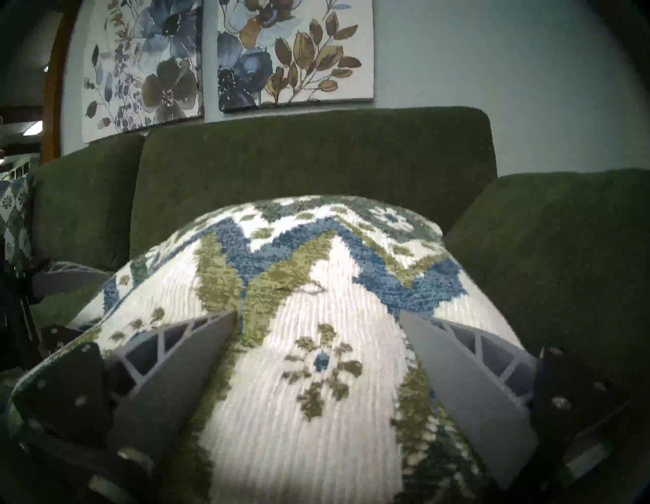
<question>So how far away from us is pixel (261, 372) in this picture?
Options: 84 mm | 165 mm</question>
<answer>84 mm</answer>
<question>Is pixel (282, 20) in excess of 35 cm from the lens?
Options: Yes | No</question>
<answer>Yes</answer>
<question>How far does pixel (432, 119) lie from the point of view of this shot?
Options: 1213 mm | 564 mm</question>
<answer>564 mm</answer>
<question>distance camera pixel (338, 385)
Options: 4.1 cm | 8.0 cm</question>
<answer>8.0 cm</answer>
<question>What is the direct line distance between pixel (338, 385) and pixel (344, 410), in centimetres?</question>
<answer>0.8 cm.</answer>
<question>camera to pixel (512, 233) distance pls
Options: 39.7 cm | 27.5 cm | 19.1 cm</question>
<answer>27.5 cm</answer>
